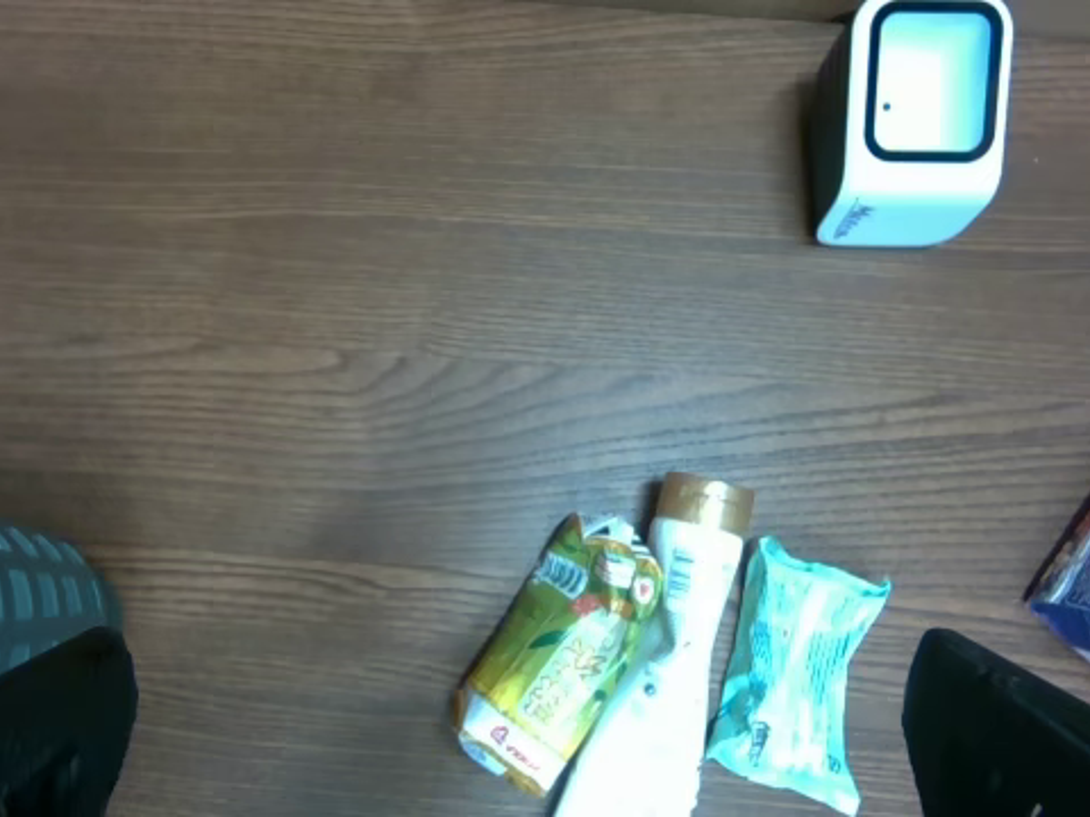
Trimming the picture from its left side, which would disappear sooner: the gold cap at pixel 698,500 or the white barcode scanner? the gold cap
After rotating the picture a whole turn, is the white barcode scanner on the right or left of the gold cap at pixel 698,500? right
